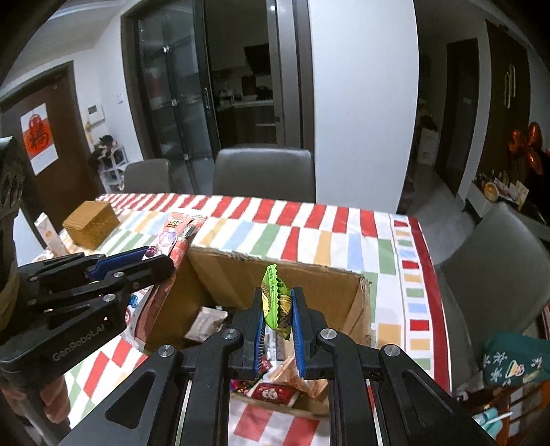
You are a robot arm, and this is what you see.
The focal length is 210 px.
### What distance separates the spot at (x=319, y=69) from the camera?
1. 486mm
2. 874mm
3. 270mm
2.

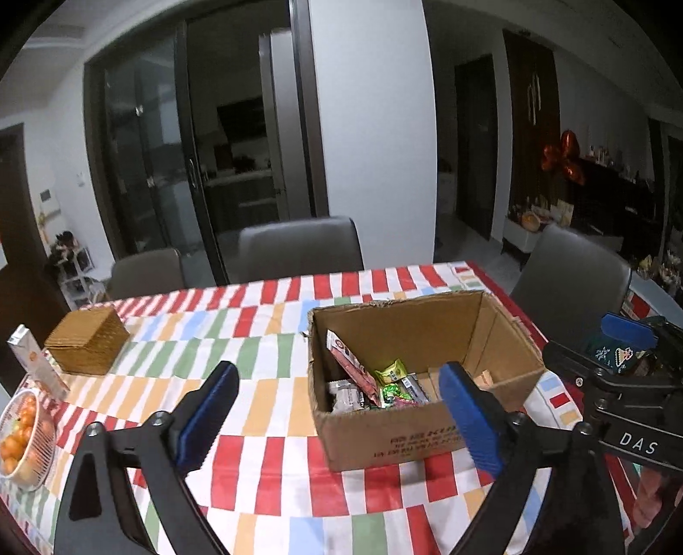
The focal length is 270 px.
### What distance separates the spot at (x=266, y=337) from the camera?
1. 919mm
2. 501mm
2.

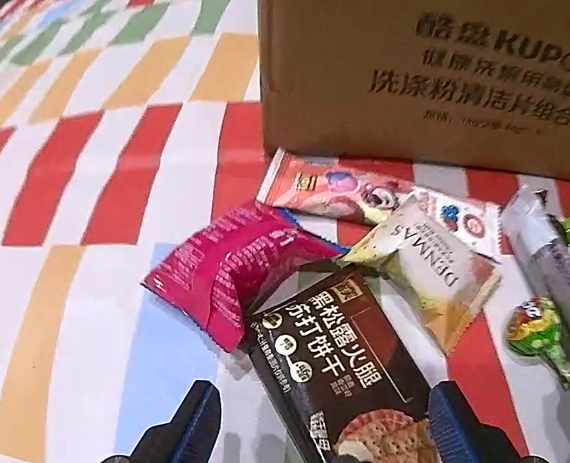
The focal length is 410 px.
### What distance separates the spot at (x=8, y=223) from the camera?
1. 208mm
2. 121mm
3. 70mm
1.

